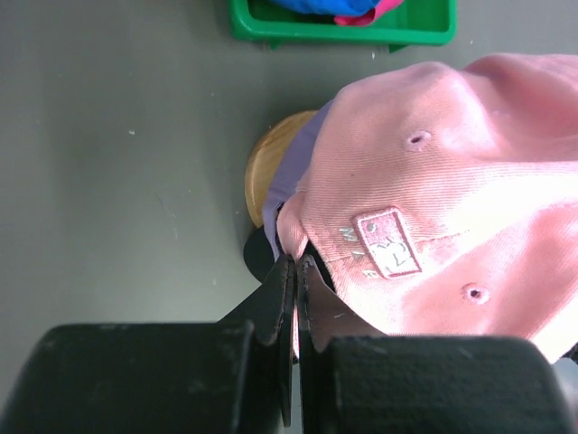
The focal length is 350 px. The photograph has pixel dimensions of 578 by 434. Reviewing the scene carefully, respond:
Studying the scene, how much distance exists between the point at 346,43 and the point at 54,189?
0.322 m

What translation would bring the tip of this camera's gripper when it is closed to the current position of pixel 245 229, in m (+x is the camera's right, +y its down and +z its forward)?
(-0.051, -0.007, 0.213)

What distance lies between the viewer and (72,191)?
0.959 ft

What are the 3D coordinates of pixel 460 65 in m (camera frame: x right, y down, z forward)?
(0.223, -0.203, 0.468)

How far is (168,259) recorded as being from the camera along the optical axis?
333 millimetres

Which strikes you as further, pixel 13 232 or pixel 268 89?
pixel 268 89

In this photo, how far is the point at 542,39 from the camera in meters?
0.538

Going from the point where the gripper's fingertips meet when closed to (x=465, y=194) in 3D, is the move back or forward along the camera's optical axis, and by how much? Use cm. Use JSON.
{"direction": "back", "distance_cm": 2.6}

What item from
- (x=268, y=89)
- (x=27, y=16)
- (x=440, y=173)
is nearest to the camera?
(x=440, y=173)

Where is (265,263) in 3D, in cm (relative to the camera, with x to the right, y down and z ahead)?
(-2.8, 4.6, 35.2)

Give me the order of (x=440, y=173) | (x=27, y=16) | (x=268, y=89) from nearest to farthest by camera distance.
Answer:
1. (x=440, y=173)
2. (x=27, y=16)
3. (x=268, y=89)

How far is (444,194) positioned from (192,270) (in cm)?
27.3

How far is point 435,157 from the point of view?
0.127 meters

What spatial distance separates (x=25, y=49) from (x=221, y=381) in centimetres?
34.2

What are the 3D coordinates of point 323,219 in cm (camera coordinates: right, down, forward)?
(1.2, 0.1, 13.8)

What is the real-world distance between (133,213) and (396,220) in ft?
0.850

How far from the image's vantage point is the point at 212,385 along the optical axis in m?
0.031

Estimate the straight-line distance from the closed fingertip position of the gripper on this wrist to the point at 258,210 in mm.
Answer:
204

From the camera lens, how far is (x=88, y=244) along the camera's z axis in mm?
302

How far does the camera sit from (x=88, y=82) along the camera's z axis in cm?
28.8

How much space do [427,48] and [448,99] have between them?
0.362 meters

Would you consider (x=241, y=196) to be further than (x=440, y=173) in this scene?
Yes

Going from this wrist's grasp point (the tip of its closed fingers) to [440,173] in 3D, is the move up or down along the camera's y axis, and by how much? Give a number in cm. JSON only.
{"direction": "up", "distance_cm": 3.5}

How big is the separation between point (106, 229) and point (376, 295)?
0.256 metres

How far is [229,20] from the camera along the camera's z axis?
324 mm

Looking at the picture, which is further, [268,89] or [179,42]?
[268,89]

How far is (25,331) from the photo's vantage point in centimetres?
28.9
